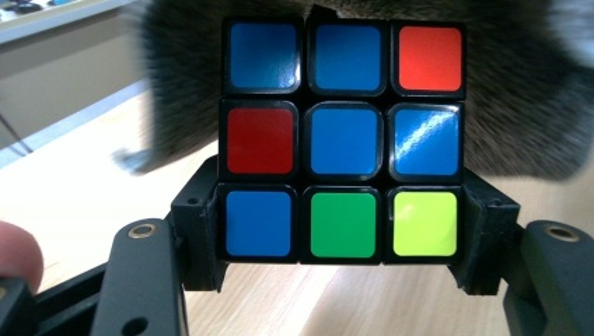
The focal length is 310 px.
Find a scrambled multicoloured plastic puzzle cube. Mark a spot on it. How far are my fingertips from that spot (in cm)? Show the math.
Where the fingertips would meet: at (322, 187), depth ~ 11.4 cm
Scrambled multicoloured plastic puzzle cube: at (341, 123), depth ~ 7.7 cm
Forward = object depth - fingertip depth = 7.7 - 11.4 = -3.7 cm
Right of the fingertips ~ 0.2 cm
Down from the fingertips ~ -1.9 cm
Distance = sqrt(forward**2 + right**2 + down**2) = sqrt((-3.7)**2 + 0.2**2 + (-1.9)**2) = 4.2 cm
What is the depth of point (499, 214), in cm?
6.9
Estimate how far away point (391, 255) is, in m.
0.078
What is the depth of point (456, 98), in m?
0.077
